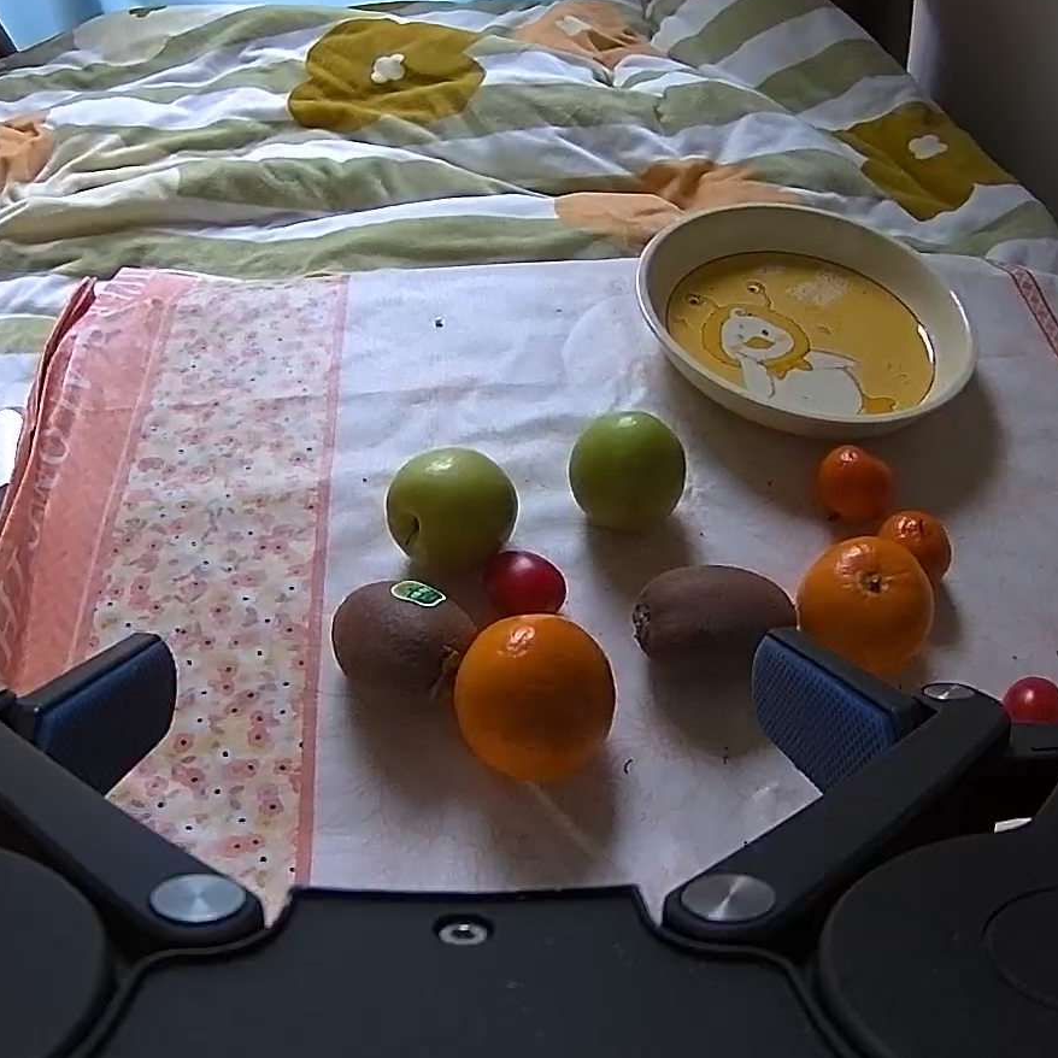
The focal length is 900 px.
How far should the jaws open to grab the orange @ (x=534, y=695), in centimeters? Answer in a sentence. The orange @ (x=534, y=695) has a width of 6 cm.
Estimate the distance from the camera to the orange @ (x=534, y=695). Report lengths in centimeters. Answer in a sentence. The camera depth at the orange @ (x=534, y=695) is 30 cm.
